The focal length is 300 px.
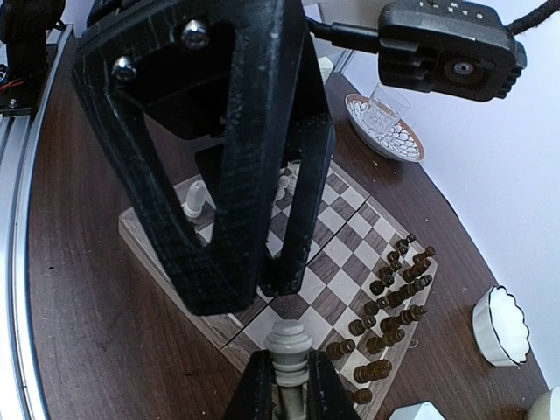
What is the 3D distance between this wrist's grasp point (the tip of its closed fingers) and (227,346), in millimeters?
133

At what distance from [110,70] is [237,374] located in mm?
232

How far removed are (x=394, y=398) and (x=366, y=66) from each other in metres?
0.792

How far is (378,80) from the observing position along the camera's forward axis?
0.734 metres

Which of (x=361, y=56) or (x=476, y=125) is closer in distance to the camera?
(x=476, y=125)

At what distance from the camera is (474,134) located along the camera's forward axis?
539 mm

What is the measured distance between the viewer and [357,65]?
0.780m

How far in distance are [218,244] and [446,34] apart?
0.304ft

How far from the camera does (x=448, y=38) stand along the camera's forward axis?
0.075 metres

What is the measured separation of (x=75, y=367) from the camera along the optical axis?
161mm

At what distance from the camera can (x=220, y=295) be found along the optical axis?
6.1cm

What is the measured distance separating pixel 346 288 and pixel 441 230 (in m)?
0.310

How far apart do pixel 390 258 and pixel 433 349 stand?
13.6 cm

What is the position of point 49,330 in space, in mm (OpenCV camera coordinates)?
(-182, 95, 166)

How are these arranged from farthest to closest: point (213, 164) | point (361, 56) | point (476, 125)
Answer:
point (361, 56) → point (476, 125) → point (213, 164)

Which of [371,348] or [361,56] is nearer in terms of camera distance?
[371,348]

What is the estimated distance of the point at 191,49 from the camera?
6.0cm

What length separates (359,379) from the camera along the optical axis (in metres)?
0.224

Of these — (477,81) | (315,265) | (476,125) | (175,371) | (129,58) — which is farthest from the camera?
(476,125)

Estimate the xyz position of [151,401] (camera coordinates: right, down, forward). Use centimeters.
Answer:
(-9.9, 14.4, 17.4)

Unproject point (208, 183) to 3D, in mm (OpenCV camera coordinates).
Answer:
(-35, -11, 135)

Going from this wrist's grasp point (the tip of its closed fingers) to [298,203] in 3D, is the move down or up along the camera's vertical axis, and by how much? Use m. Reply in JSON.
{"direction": "up", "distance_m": 0.056}

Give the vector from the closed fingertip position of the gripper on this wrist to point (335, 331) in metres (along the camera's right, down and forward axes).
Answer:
(0.045, 0.058, 0.160)

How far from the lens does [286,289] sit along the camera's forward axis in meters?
0.113

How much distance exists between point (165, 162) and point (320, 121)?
0.808 ft

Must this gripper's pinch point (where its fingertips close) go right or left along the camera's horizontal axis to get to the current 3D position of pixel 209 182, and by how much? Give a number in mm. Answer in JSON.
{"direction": "left", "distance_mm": 36}

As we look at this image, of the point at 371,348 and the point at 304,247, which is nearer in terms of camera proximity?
the point at 304,247
